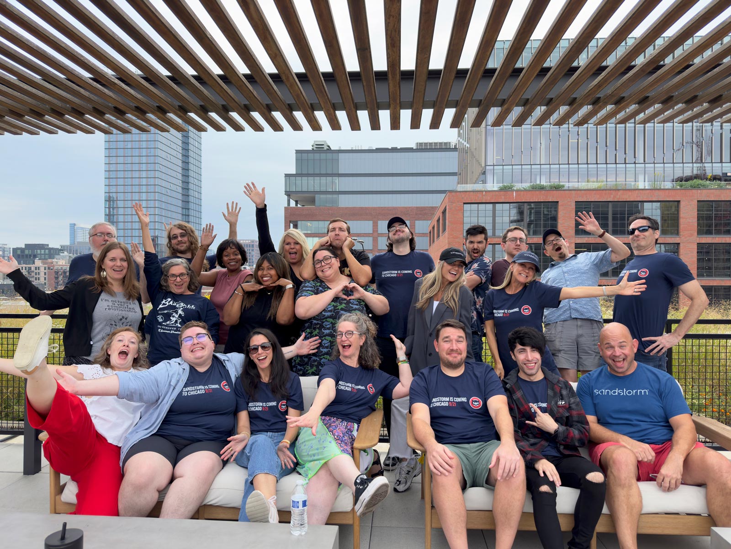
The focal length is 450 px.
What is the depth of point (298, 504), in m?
2.06
